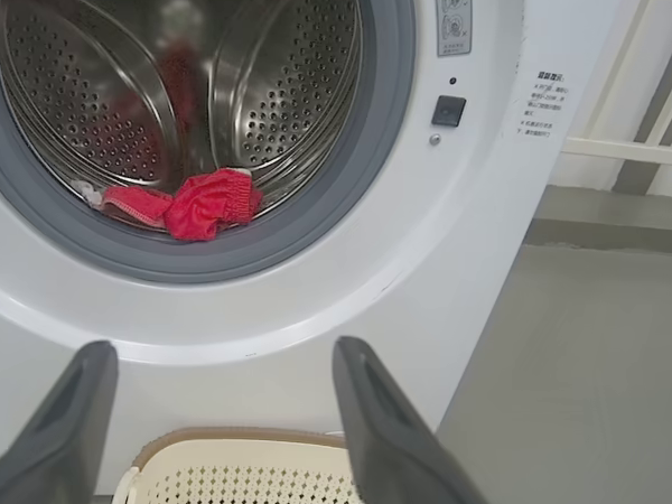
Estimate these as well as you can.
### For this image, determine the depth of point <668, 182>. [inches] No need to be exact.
74 inches

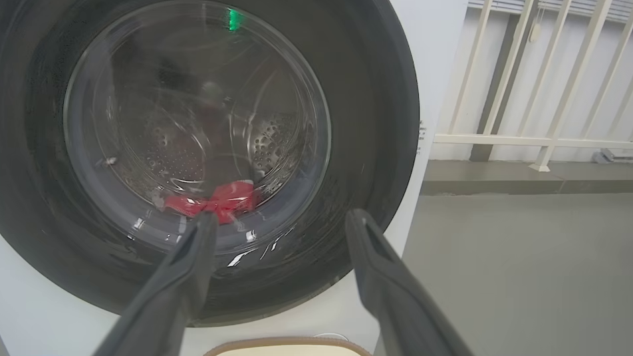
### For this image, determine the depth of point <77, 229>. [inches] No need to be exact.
14 inches

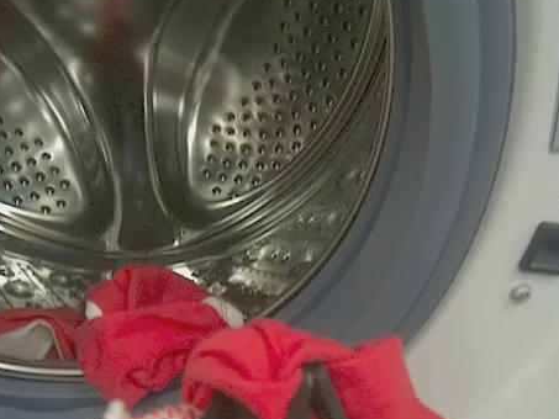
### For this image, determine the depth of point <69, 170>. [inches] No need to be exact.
23 inches

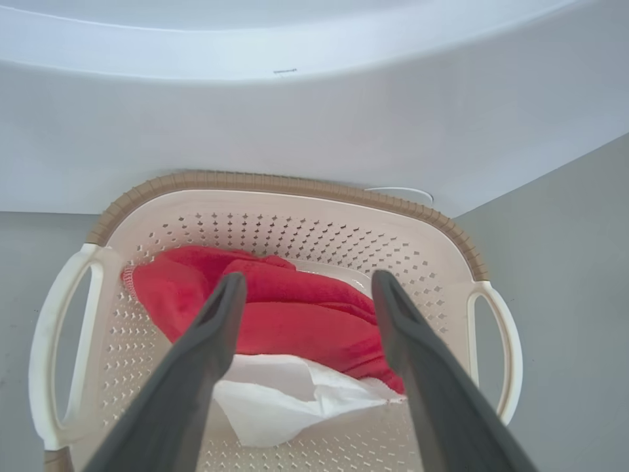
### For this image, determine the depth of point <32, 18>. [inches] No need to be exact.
5 inches

